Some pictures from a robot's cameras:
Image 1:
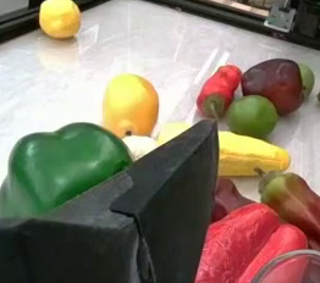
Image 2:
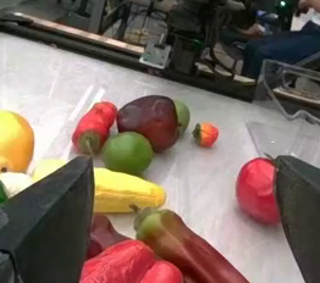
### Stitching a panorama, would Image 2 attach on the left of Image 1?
no

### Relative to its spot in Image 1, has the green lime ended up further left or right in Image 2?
left

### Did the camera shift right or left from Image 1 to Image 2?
right

